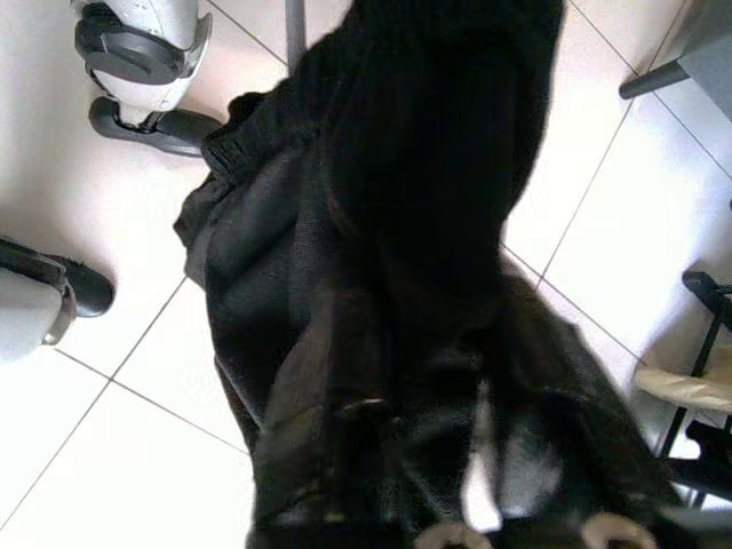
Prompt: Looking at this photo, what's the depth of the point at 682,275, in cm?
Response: roughly 100.0 cm

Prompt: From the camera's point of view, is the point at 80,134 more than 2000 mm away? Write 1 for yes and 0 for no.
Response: 0

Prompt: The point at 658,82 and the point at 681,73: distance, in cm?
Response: roughly 4.1 cm

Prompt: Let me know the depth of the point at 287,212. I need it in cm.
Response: roughly 11.8 cm

